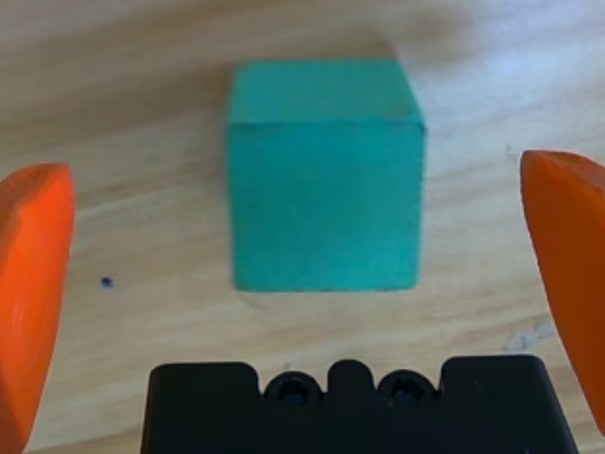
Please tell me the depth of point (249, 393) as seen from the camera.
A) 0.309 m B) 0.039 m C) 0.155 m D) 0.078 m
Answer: D
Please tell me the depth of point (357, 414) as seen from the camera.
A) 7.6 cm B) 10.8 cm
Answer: A
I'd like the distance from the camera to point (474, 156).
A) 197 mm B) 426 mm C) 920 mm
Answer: A
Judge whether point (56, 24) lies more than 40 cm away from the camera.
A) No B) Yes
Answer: A
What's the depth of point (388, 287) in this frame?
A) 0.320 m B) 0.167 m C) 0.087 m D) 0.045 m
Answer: B
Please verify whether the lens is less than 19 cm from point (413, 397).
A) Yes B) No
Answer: A
